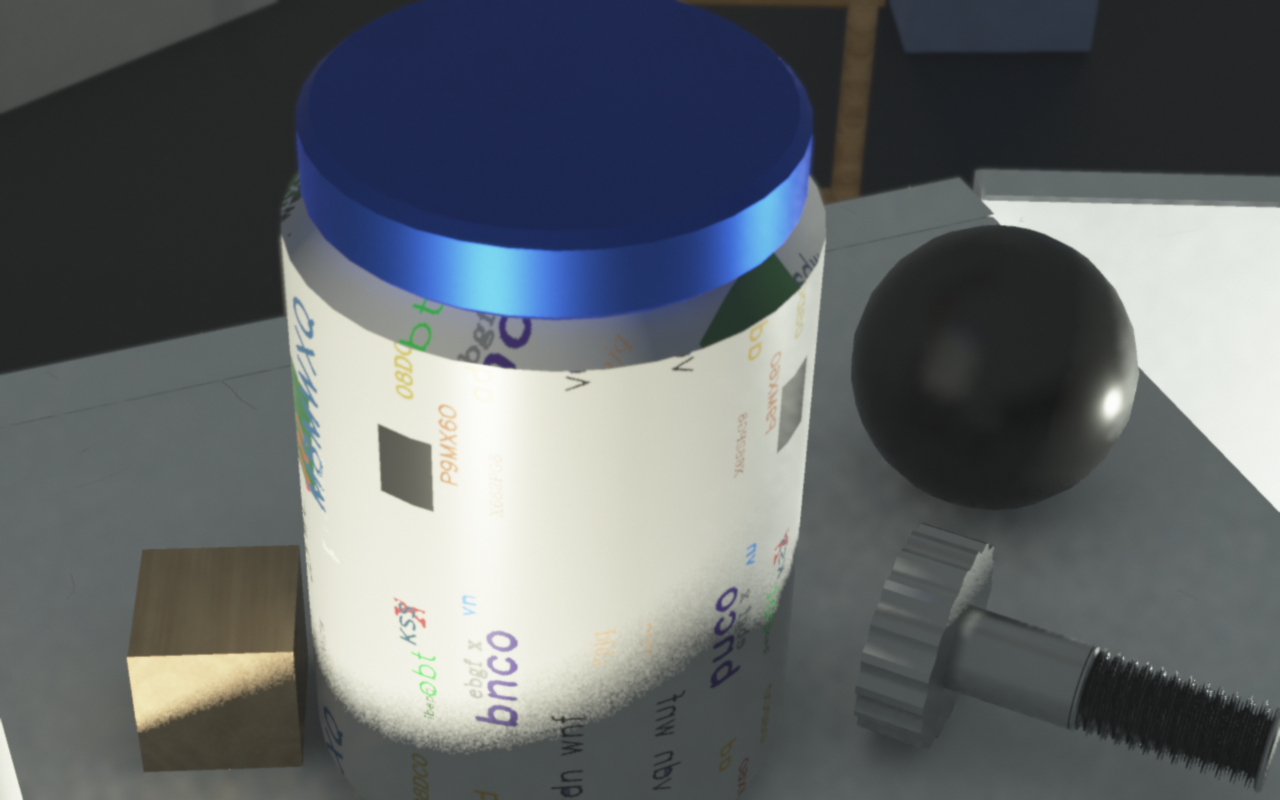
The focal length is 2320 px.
Q: Is the ball near column 994, row 367 nearer than 0.2 m to the camera or not? True or false?
A: false
Q: Does the surface at column 1138, row 512 appear closer to the camera than the bolt near column 1031, row 671 in this picture? True or false?
A: false
Q: the depth at the surface at column 540, row 697? Round it.
A: 0.36 m
Q: Does the cube near column 219, row 658 fall at a range of less than 0.6 m from the camera? True or false?
A: true
Q: Is the distance from the camera to the jar near column 552, row 396 smaller than the distance from the camera to the surface at column 1043, row 736? True or false?
A: true
Q: Which of the surface at column 329, row 208 and the surface at column 267, row 109 is the camera farther from?
A: the surface at column 267, row 109
